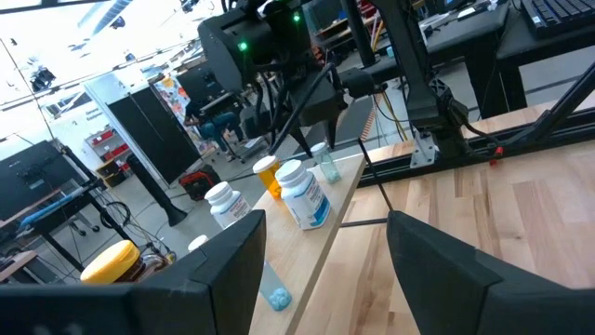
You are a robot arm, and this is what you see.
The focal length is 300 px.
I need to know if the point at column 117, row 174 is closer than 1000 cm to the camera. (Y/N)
Y.
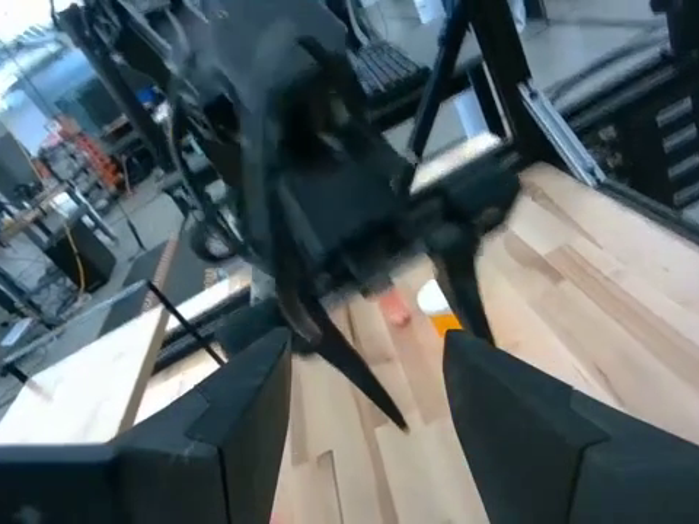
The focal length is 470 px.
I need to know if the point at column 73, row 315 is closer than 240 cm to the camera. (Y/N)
N.
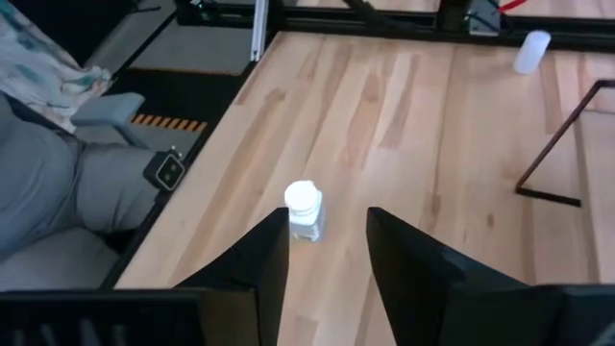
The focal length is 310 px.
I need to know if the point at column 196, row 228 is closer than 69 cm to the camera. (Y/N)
Y.
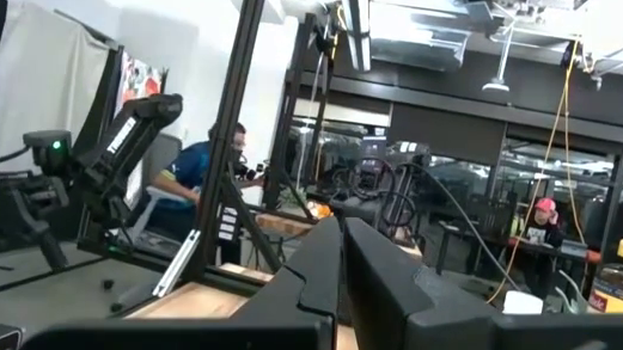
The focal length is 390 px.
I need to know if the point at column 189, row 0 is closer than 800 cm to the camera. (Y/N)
Y.
